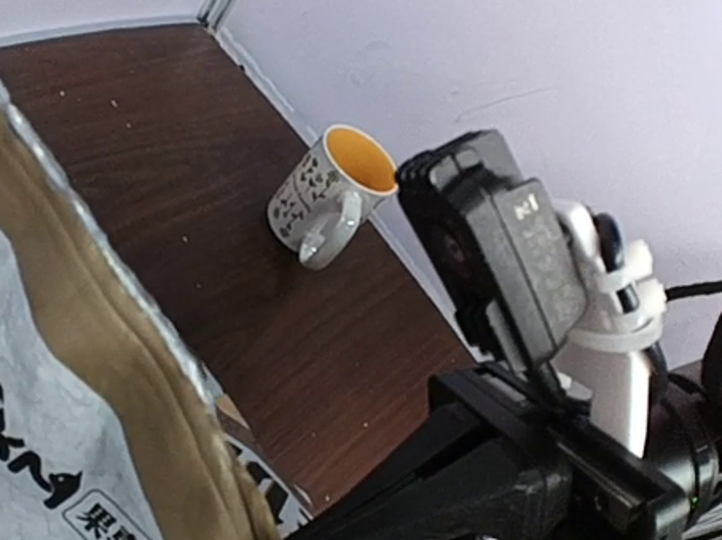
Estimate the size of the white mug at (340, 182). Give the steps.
Real span ~ 14.0 cm
Opposite edges: (285, 244), (377, 142)
Span in the image = sqrt((377 - 285)**2 + (244 - 142)**2) = 137 px
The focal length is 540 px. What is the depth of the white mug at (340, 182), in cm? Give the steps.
Distance from the camera = focal length * real span / span in the image = 540 * 14.0 / 137 = 55.2 cm
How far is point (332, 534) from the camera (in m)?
0.139
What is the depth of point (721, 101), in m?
0.395
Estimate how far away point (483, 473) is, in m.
0.131
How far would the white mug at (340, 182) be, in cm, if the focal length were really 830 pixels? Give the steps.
Distance from the camera = focal length * real span / span in the image = 830 * 14.0 / 137 = 84.8 cm
